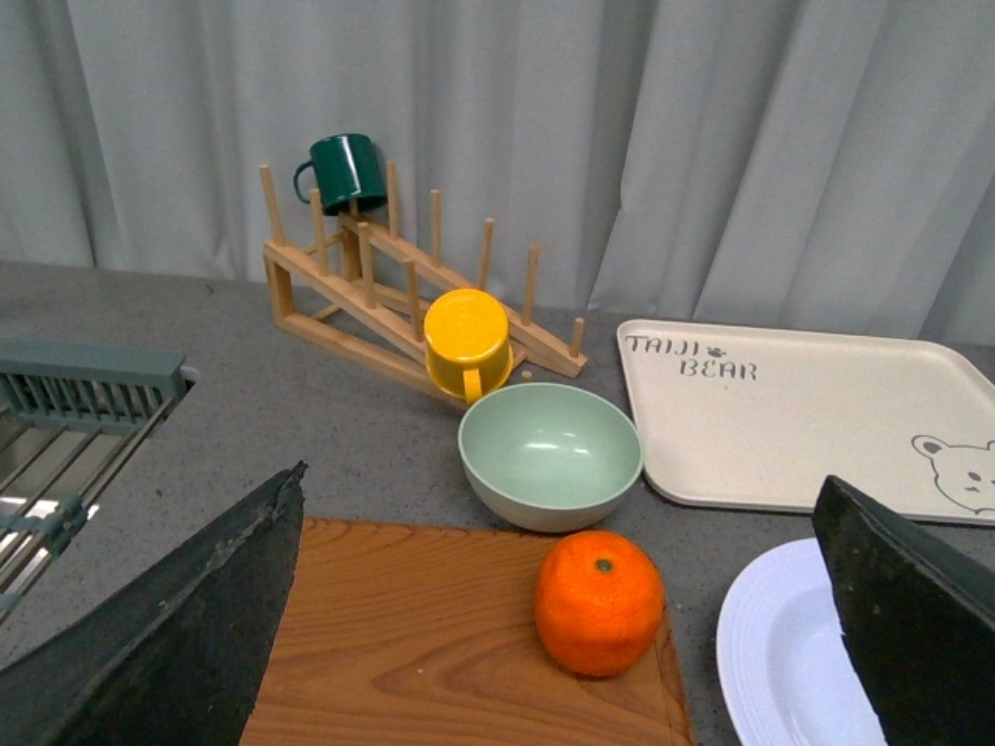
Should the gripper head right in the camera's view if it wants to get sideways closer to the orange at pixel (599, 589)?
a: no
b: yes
b: yes
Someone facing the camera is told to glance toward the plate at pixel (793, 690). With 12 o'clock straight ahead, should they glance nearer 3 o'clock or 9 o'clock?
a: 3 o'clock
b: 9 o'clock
b: 9 o'clock
